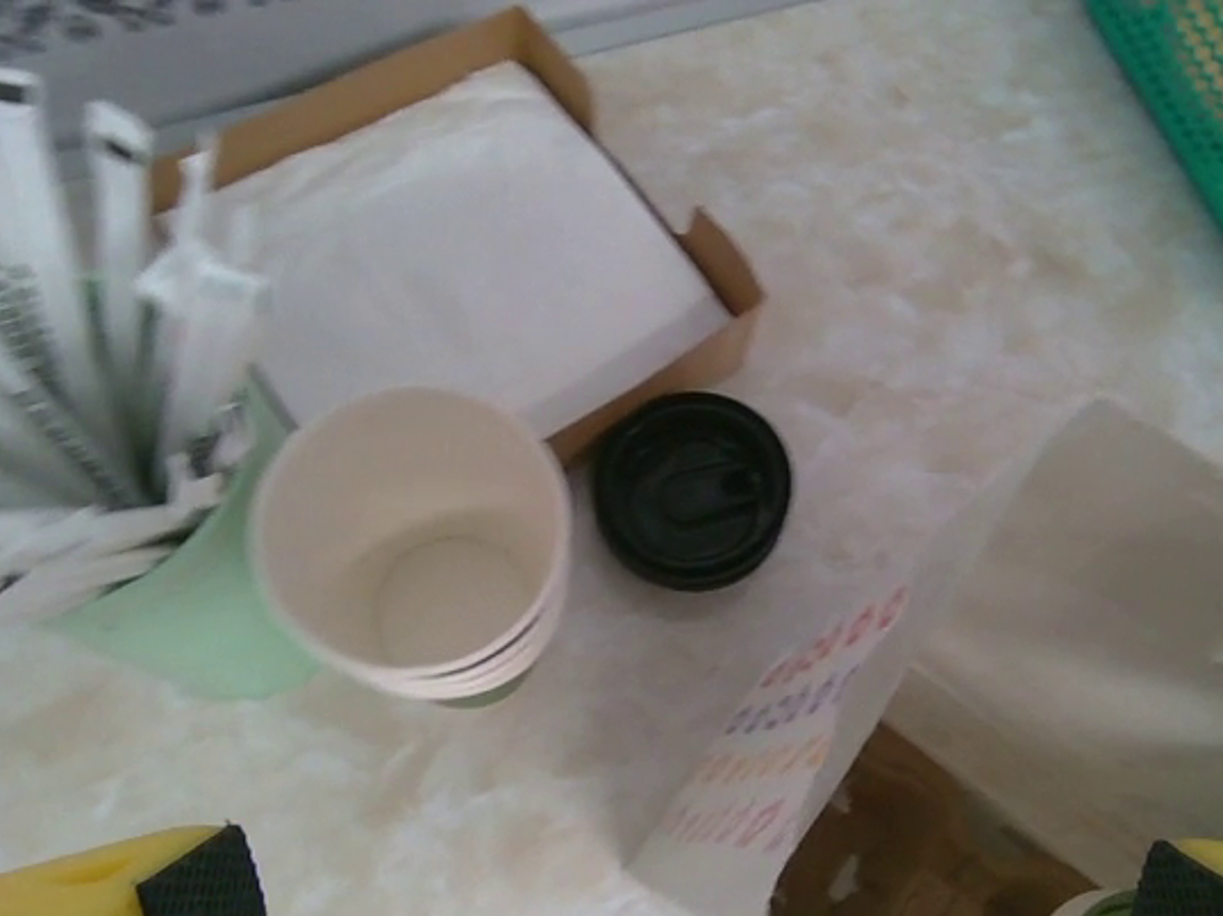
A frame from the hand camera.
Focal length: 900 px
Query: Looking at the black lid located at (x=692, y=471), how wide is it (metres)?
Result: 0.087 metres
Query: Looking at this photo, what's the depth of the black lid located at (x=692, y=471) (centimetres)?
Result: About 41.9 centimetres from the camera.
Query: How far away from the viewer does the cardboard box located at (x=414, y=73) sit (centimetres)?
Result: The depth is 43.9 centimetres.
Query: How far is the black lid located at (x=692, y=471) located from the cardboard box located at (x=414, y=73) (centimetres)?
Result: 24.3 centimetres
